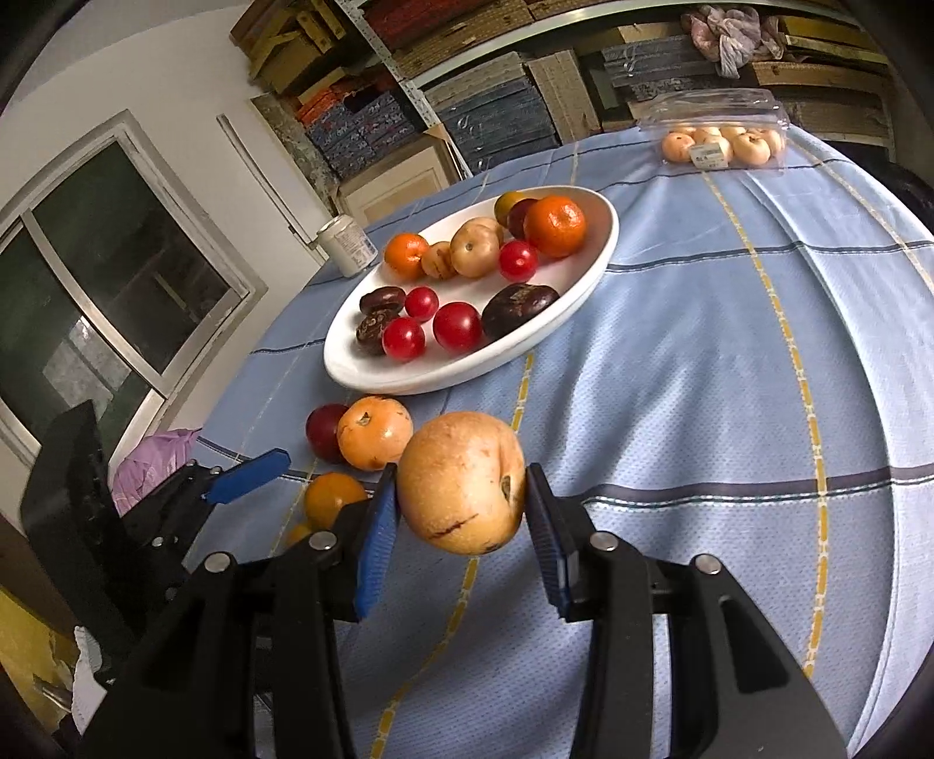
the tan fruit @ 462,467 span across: 3.9 centimetres
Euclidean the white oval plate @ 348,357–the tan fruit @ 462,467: 20.8 centimetres
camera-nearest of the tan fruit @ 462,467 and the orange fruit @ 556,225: the tan fruit
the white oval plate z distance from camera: 28.0 centimetres
